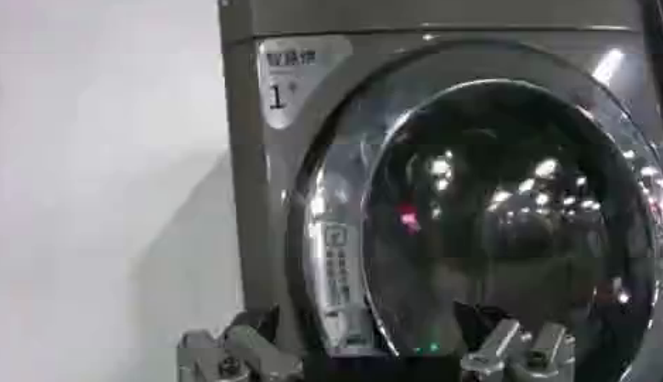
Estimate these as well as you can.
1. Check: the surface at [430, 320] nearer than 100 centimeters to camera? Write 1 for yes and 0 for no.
1
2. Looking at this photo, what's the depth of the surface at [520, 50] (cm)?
64.4 centimeters
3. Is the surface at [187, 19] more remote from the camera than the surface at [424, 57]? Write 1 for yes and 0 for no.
1
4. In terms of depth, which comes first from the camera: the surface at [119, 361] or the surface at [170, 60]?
The surface at [119, 361]
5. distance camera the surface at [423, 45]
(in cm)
63.4 centimeters
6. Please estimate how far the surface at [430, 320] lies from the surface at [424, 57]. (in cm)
34.5 centimeters
